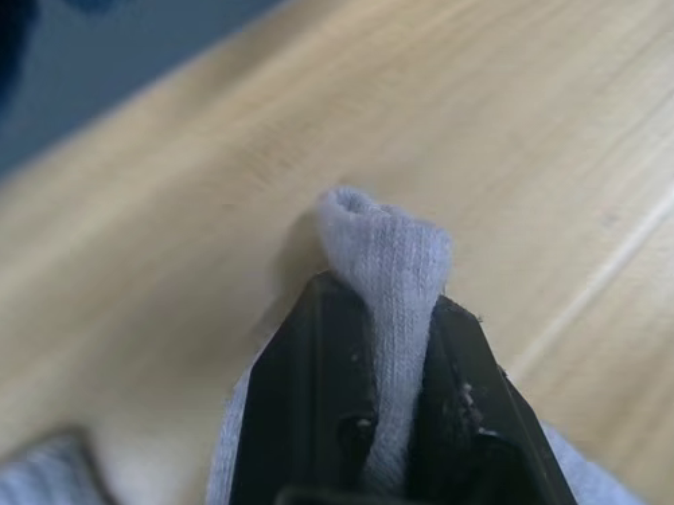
The 3D distance between the light grey sock seen at (384,277) and the point at (452,196) comes to 81mm.
The 3D distance between the point at (454,96) and the point at (410,130) comes to 20mm.
The 3D distance between the point at (637,108) and the point at (464,370) comes to 149mm.
The 3D distance between the point at (454,168) and the point at (405,387) comes to 98mm.
